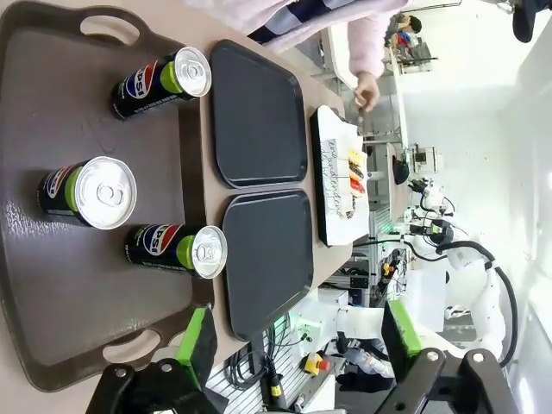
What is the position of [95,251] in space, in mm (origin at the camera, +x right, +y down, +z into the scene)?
(-196, 44, 300)

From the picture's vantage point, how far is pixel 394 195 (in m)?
2.698

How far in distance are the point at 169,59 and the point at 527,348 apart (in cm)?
487.8

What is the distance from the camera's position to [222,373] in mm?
691

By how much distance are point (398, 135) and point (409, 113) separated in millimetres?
590

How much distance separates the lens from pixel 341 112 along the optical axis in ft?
3.482

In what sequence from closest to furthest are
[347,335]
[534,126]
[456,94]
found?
[347,335] → [534,126] → [456,94]

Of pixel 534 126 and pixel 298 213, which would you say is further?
pixel 534 126

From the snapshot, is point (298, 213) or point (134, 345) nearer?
point (134, 345)

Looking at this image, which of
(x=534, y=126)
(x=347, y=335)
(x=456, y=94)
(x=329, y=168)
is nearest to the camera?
(x=329, y=168)

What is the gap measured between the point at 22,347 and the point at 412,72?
200.57 inches

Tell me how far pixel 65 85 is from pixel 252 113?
0.358m

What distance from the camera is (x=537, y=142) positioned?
3.115m

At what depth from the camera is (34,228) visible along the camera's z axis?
0.238 metres

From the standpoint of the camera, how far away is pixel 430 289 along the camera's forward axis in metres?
2.370

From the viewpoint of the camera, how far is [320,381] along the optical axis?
1.167 meters

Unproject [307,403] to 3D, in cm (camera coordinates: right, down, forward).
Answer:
(12.1, 73.4, 103.5)

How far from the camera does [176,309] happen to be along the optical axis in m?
0.400

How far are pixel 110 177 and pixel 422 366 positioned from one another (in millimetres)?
217

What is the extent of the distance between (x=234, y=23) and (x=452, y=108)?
436.0cm

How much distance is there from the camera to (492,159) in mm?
3563

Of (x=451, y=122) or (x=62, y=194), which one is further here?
(x=451, y=122)

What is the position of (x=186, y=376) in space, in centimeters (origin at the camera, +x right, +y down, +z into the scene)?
(-3.1, 5.7, 9.5)
